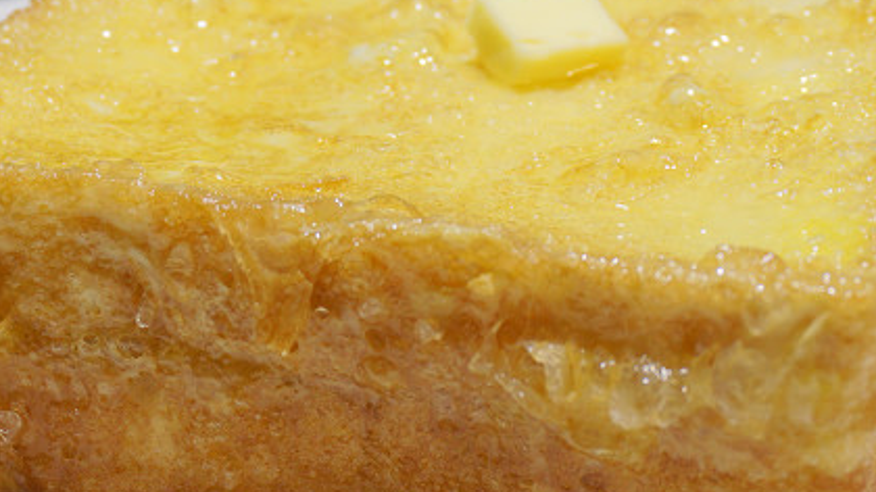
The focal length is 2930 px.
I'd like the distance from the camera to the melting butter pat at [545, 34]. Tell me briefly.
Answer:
328 millimeters, roughly.
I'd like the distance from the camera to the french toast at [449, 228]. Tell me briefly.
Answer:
301 millimeters, roughly.
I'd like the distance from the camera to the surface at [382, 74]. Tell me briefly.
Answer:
331 millimeters, roughly.
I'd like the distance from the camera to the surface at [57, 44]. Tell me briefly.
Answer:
336 millimeters, roughly.
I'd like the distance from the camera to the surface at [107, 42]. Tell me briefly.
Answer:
337 millimeters, roughly.
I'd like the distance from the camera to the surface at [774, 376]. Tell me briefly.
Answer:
295 millimeters, roughly.
